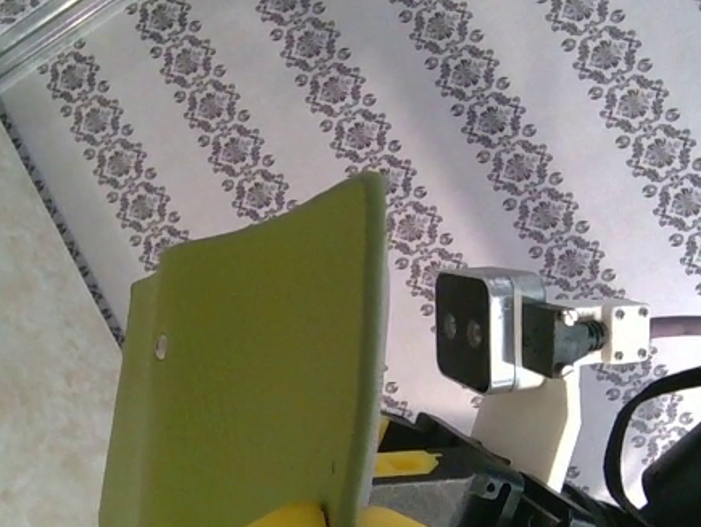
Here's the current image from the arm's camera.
Operator: How much farther than point x=137, y=466 is point x=676, y=276 from the camera? Answer in millimeters.
Robot: 534
Operator: Point x=105, y=369 closer than point x=521, y=377? True or false?
Robot: False
Operator: Compute the depth of point x=281, y=466 in camera coordinates. Answer in millimeters.
Robot: 98
Operator: Point x=142, y=526 and point x=640, y=155: which one is nearer to the camera?
Robot: point x=142, y=526
Operator: How far do you reckon point x=640, y=155 is from point x=281, y=466? Answer in millimeters.
Robot: 689
